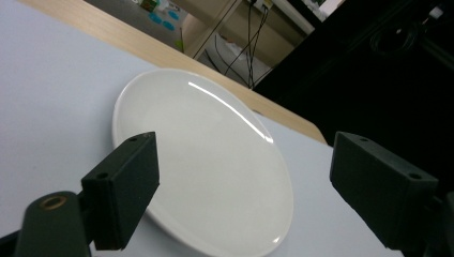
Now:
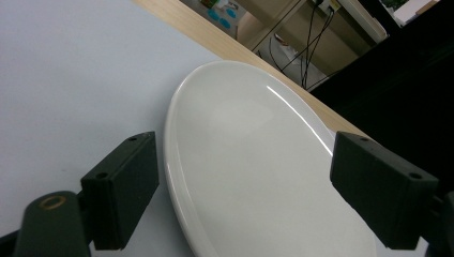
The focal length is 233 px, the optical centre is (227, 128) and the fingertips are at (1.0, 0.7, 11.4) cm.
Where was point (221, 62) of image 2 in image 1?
[157, 71]
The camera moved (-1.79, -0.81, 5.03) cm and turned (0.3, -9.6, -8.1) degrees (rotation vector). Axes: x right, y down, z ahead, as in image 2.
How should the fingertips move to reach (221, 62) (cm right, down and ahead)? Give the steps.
In image 1: (157, 71)
Lens distortion: small
Without the rotation = (157, 71) rotated by (-0.3, 9.6, 8.1) degrees = (206, 68)
Disparity in x = 206 − 221 = -15 px
Pixels from centre = 206 − 227 = -21 px
Depth = (focal length × move right − pixels from centre × move ahead) / disparity = (233 × (-1.79) − (-21) × 5.03) / (-15) = (-417.07 − (-105.63)) / (-15) = -311.44 / (-15) = 20.8 cm
Right of the camera = (x − centre x) × depth / focal length = (221 − 227) × 20.8 / 233 = -0.5 cm
Down from the camera = (y − centre y) × depth / focal length = (62 − 128) × 20.8 / 233 = -5.9 cm
Offset = (right, down, depth) − fingertips = (-0.5, -5.9, 20.8) − (1.0, 0.7, 11.4) = (-1.5, -6.6, 9.4) cm
Between the fingers? no
